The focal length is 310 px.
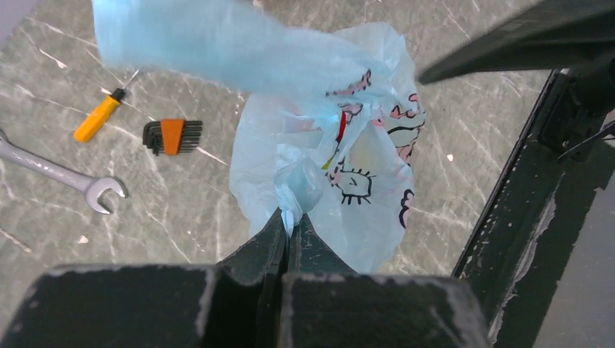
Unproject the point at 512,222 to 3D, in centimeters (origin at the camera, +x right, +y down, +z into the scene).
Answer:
(27.9, 6.3, 42.1)

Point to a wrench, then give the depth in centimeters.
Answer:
(65, 177), 40.9 centimeters

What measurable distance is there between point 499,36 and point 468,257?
0.356 meters

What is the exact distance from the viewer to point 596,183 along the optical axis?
1.419 ft

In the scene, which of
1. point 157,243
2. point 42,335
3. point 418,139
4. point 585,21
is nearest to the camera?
point 42,335

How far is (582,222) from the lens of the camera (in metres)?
0.421

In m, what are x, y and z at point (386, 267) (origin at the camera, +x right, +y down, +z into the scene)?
(0.104, 0.119, 0.407)

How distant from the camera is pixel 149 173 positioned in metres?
0.419

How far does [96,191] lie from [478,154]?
0.520 metres

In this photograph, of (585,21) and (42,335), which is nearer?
(42,335)

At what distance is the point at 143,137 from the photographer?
42.1 centimetres

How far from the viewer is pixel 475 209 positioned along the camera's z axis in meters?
0.425

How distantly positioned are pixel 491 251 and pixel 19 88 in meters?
0.686

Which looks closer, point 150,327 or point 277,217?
point 150,327

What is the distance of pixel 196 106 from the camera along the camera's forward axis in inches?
17.26

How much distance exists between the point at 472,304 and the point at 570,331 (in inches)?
20.49

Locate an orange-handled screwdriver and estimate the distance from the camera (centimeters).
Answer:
[97,116], 41.6 centimeters

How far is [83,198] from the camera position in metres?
0.410

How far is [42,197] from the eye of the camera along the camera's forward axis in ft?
1.341

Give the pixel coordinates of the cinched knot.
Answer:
(299,181)
